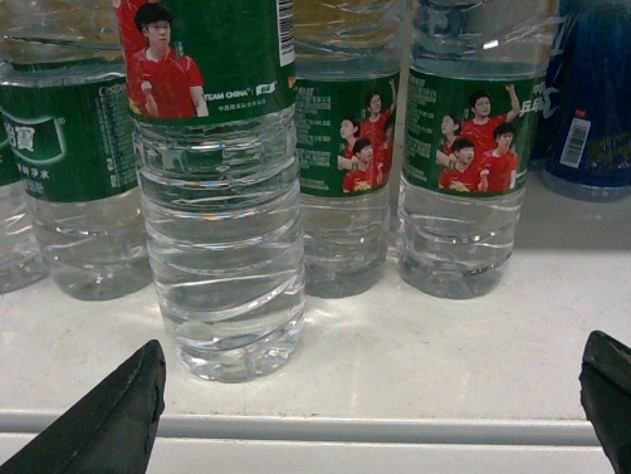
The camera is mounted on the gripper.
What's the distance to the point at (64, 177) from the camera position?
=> 23.1 centimeters.
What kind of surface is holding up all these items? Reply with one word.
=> Shelf
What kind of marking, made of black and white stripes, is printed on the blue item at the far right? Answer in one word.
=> Barcode
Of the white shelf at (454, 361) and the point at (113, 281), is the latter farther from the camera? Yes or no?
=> Yes.
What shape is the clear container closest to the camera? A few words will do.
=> Cylindrical with ridged sides
